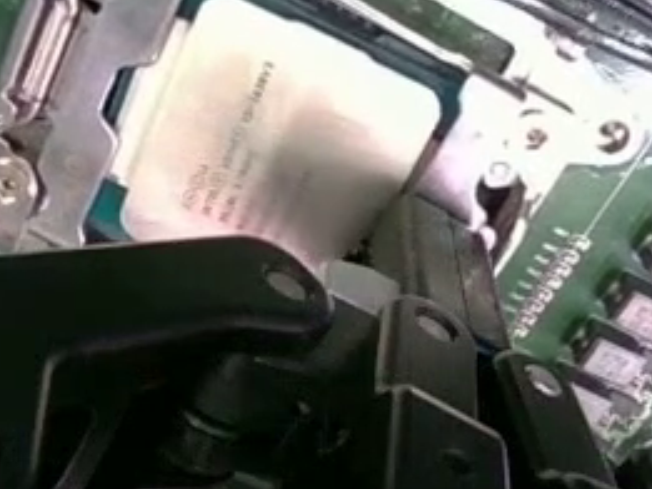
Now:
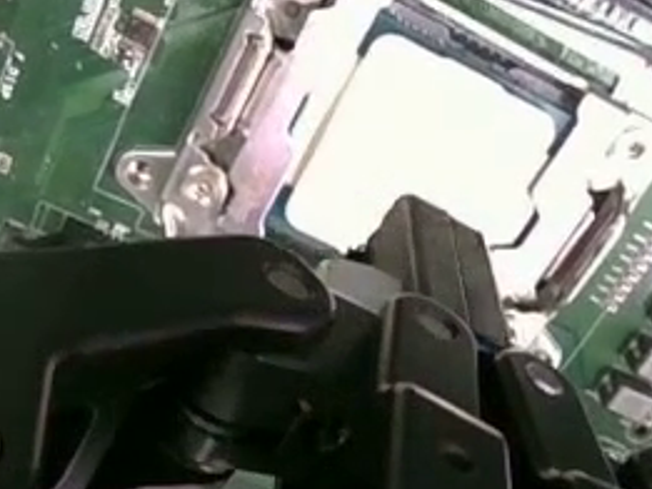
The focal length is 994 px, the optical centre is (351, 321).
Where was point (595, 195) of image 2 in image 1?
[491, 194]
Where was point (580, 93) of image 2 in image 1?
[463, 70]
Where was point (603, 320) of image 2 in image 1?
hidden
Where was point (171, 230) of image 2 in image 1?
out of view
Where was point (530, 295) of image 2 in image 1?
hidden
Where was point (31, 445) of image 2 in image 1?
on the gripper
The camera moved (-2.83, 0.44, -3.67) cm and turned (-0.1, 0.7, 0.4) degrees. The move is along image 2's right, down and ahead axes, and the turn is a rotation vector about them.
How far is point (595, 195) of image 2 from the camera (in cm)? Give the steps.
In image 1: (491, 194)
Lens distortion: small
Without the rotation = (491, 194) rotated by (0.1, -0.7, -0.4) degrees = (478, 192)
Shift in x = 478 - 595 = -117 px
Pixels from centre = 478 - 351 = 127 px
Depth = (focal length * move right - pixels from centre * move ahead) / shift = (994 * (-2.83) - 127 * (-3.67)) / (-117) = (-2813.02 - (-466.09)) / (-117) = -2346.93 / (-117) = 20.1 cm
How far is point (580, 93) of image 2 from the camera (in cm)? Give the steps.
In image 1: (463, 70)
Lens distortion: small
Without the rotation = (463, 70) rotated by (0.1, -0.7, -0.4) degrees = (449, 68)
Shift in x = 449 - 580 = -131 px
Pixels from centre = 449 - 351 = 98 px
Depth = (focal length * move right - pixels from centre * move ahead) / shift = (994 * (-2.83) - 98 * (-3.67)) / (-131) = (-2813.02 - (-359.66)) / (-131) = -2453.36 / (-131) = 18.7 cm
